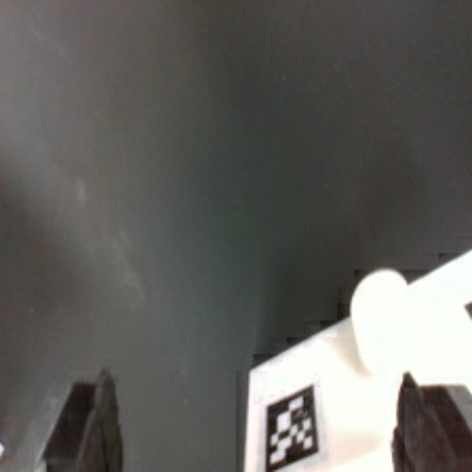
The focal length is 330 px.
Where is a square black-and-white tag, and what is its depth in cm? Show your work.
Position in the image: (291, 435)
Endpoints: (266, 428), (317, 428)
Span in the image = 317 - 266 = 51 px
True span ≈ 2.0 cm
Distance = focal length * true span / span in the image = 330 * 2.0 / 51 = 12.9 cm
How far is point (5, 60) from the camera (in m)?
0.128
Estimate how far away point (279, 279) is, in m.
0.141
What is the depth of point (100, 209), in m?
0.139
